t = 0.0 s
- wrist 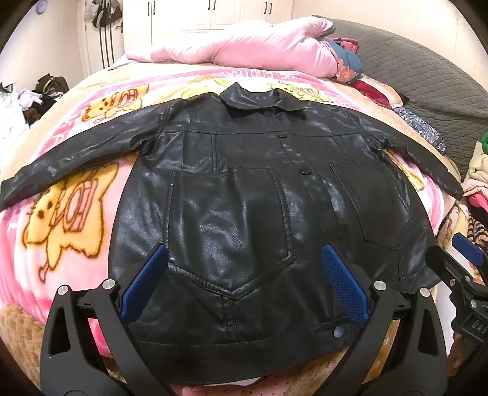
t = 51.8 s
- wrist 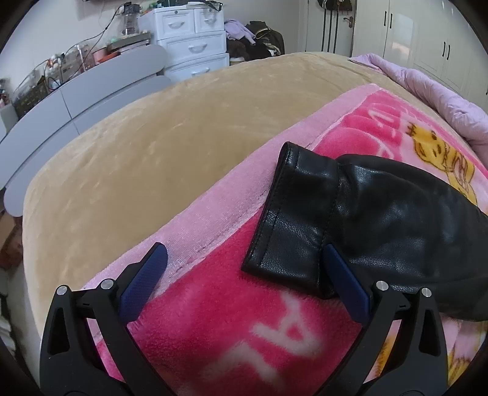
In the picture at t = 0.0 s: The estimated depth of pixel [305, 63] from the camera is 753 mm.
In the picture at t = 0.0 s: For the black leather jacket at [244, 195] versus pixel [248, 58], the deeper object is pixel [248, 58].
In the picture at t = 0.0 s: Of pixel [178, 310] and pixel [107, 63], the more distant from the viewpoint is pixel [107, 63].
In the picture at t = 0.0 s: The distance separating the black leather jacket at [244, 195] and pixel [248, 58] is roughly 854 mm.
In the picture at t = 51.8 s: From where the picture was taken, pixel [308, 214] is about 115 mm away.
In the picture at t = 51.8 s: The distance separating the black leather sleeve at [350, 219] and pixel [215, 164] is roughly 121 mm.
